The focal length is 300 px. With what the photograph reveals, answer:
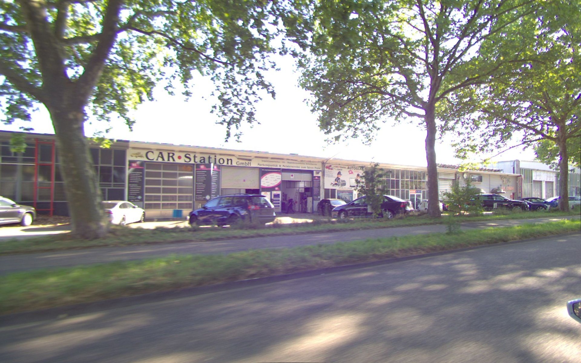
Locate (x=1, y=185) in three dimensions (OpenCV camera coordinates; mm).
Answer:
(-17502, 120, 17902)

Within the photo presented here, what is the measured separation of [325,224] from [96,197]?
7.48 metres

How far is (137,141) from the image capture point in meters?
20.8

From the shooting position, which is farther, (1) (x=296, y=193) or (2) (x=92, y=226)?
(1) (x=296, y=193)

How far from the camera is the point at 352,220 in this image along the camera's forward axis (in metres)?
13.2

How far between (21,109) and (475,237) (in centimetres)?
1691

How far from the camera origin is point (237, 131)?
12.4 metres

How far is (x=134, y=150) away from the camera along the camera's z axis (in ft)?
69.9

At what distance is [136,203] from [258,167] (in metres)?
10.0

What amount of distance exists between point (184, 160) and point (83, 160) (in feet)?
51.3

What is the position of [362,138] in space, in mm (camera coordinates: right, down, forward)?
(4805, -3029, 20611)

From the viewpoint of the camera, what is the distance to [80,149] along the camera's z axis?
7.70 meters

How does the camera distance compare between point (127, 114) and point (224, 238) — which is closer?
point (224, 238)

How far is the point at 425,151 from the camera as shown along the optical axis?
15140 millimetres

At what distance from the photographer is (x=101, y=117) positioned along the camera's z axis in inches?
504

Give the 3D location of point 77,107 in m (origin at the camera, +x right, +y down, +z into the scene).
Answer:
(-5.48, -1.87, 7.59)

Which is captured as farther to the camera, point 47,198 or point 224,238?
point 47,198

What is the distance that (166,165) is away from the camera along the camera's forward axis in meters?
22.6

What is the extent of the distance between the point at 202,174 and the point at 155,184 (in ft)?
11.2

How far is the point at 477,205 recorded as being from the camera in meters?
17.2

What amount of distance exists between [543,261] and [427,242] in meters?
2.35

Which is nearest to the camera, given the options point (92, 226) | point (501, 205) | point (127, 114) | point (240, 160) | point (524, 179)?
point (92, 226)

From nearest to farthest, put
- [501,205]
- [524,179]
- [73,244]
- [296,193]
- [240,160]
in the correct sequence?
[73,244], [501,205], [240,160], [296,193], [524,179]
